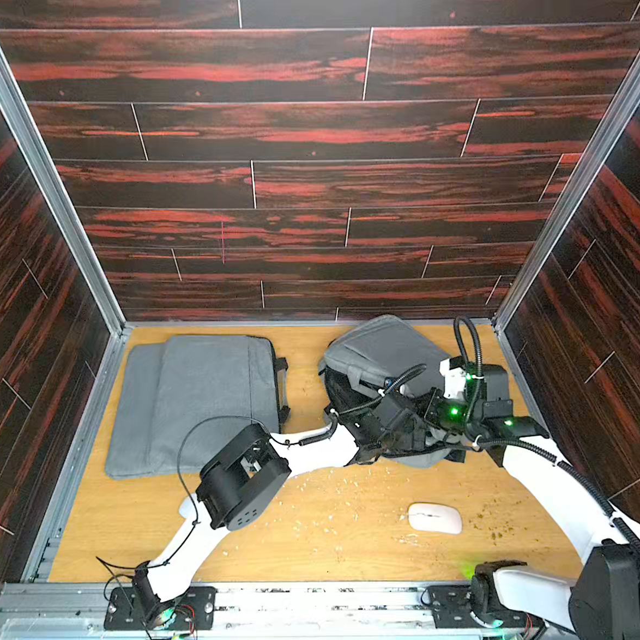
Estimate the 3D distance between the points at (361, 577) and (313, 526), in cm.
13.2
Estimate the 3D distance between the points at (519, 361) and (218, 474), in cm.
100.6
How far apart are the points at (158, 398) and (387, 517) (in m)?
0.592
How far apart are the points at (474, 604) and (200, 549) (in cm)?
50.7
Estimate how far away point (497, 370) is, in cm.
68.6
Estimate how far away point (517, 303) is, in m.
1.168
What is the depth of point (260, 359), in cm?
106.7
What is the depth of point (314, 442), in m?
0.604
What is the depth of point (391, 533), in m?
0.841
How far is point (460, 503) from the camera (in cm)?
86.9
